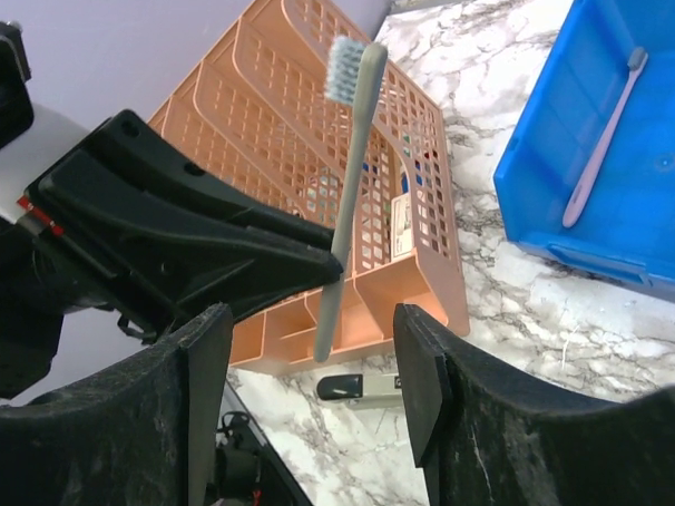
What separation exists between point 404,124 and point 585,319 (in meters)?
0.28

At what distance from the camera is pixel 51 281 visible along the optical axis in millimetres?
231

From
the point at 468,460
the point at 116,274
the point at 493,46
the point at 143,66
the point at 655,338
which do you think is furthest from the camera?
the point at 143,66

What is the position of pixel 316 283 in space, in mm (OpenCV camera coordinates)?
(-9, 13, 194)

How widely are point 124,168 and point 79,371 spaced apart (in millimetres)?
664

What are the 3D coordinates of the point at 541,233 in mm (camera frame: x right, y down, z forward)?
(176, -17, 378)

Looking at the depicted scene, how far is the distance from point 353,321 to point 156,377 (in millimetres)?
470

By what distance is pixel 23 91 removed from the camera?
0.589ft

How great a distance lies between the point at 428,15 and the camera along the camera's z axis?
0.70 meters

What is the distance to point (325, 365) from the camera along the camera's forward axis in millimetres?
584

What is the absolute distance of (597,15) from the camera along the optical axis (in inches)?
14.66

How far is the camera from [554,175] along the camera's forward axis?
392 millimetres

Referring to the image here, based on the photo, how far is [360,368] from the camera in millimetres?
543

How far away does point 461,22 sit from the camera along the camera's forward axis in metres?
0.64

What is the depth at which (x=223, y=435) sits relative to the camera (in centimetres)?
67.1

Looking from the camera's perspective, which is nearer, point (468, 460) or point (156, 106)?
point (468, 460)

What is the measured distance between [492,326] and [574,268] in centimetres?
9.3

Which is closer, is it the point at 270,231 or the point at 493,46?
the point at 270,231

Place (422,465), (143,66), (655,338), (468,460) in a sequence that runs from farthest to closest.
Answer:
(143,66), (655,338), (422,465), (468,460)

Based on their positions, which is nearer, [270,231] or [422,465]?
[422,465]

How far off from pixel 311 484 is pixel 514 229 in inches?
15.37

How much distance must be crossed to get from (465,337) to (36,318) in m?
0.38

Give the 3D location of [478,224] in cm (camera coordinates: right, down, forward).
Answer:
(15.8, -3.2, 49.5)
